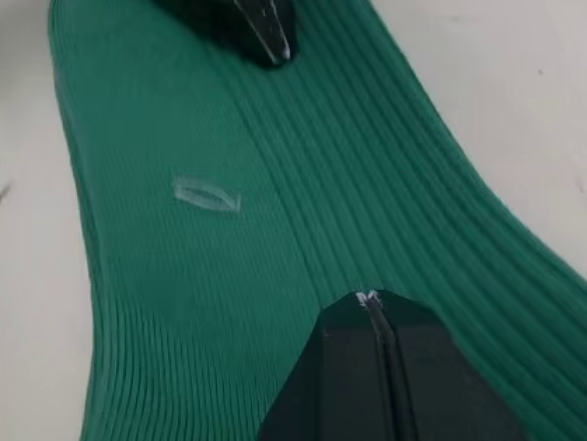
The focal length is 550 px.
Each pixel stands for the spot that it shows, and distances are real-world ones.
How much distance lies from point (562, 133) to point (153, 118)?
98mm

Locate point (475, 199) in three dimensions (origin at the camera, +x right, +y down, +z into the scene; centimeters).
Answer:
(3.7, -0.4, 11.2)

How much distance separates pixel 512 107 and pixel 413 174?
38 mm

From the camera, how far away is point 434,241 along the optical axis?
0.348 feet

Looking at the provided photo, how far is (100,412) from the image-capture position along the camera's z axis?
0.091 meters

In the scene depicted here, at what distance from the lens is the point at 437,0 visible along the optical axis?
0.160 meters

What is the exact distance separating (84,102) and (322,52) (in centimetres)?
6.0

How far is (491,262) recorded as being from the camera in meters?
0.100

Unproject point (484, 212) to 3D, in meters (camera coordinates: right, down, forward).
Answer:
(0.038, -0.002, 0.109)

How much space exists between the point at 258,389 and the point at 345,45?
0.286 ft

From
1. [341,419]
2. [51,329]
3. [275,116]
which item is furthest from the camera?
[275,116]

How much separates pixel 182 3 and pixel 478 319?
109 millimetres

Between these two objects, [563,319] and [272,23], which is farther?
[272,23]

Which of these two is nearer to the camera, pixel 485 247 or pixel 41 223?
pixel 485 247

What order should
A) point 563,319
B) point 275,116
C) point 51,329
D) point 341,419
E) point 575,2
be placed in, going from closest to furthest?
point 341,419, point 563,319, point 51,329, point 275,116, point 575,2

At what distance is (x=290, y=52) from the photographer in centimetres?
13.8

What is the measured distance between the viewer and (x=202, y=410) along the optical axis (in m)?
0.088

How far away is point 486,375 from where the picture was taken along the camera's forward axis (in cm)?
8.8

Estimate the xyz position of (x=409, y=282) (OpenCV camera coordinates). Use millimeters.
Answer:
(22, 12, 102)

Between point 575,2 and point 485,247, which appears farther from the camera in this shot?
point 575,2

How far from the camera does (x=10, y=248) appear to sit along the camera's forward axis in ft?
0.395

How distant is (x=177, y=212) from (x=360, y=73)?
56 mm

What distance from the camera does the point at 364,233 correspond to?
11.0 cm
